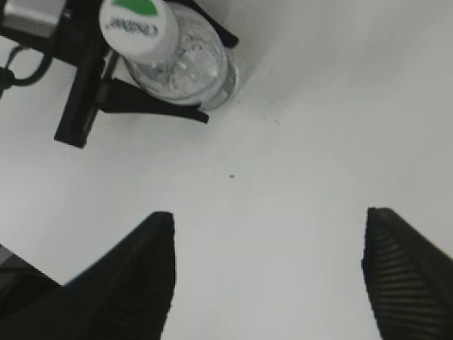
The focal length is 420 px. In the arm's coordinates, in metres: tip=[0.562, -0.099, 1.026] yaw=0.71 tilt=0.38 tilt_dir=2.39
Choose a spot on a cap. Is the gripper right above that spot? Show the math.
Cap: at (137, 21)
Going straight down, the gripper lands at: (277, 170)
Offset right in the image ≈ -0.061 m
Offset up in the image ≈ 0.082 m
Image right, in the arm's axes = (cos(yaw), sin(yaw)) = (cos(0.71), sin(0.71)) = (0.758, 0.652)
Image up, in the arm's axes = (-sin(yaw), cos(yaw)) = (-0.652, 0.758)
Move = offset right × image right + offset up × image up = -0.061 × (0.758, 0.652) + 0.082 × (-0.652, 0.758) = (-0.100, 0.022) m
Goal = tip + move = (0.562, -0.099) + (-0.100, 0.022) = (0.462, -0.077) m
Distance to move = √((-0.100)² + 0.022²) = 0.102 m
Lined up (within 0.02 m)? 0.102 ≥ 0.02, so no
